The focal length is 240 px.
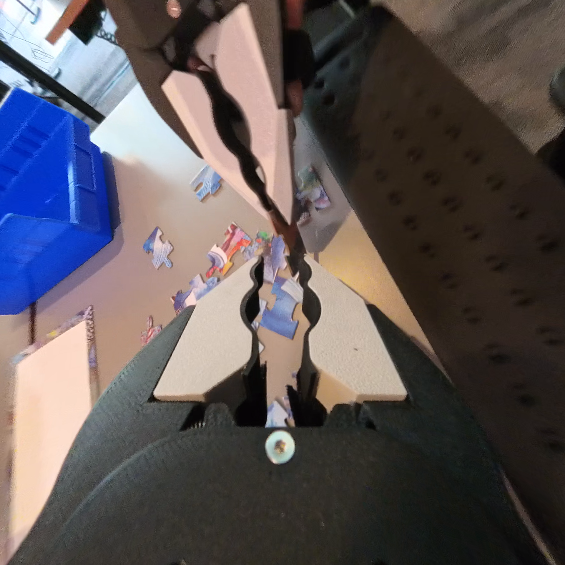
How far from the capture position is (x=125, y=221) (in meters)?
0.329

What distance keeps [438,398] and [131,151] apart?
1.490 ft

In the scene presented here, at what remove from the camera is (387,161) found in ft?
0.559

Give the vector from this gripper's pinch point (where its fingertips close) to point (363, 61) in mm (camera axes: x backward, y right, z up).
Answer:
(-40, 66, 164)

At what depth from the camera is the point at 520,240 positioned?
5.17 inches

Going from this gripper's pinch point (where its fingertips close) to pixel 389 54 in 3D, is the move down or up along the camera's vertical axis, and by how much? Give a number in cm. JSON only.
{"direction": "up", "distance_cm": 16.1}

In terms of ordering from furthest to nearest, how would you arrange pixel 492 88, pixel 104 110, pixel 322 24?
pixel 104 110
pixel 492 88
pixel 322 24

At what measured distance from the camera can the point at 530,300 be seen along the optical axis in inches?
4.94

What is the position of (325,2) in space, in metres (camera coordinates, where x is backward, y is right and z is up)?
(-0.208, 0.038, 0.246)

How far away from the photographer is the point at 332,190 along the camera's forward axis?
206 millimetres

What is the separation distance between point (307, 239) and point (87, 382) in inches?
12.86

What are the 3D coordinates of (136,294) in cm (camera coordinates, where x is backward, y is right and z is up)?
(-29.1, -17.9, -1.4)

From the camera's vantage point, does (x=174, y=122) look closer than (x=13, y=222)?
Yes

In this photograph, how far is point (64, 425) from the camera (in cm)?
30.3

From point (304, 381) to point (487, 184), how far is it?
0.579 ft

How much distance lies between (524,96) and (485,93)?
0.374ft

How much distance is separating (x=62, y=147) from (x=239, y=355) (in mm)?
507

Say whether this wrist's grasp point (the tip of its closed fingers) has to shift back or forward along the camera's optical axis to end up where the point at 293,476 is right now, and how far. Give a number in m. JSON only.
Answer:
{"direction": "back", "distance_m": 0.107}

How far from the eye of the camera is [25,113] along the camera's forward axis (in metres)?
0.329

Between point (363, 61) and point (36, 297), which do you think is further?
point (36, 297)

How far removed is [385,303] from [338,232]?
0.068 metres

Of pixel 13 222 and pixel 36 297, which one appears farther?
pixel 36 297

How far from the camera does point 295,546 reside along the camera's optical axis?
3.8 centimetres

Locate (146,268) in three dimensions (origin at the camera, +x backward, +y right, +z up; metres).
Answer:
(-0.292, -0.167, 0.017)

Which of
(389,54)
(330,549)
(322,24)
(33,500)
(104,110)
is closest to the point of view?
(330,549)

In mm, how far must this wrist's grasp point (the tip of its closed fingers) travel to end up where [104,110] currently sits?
2840

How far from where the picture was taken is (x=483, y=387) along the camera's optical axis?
5.12 inches
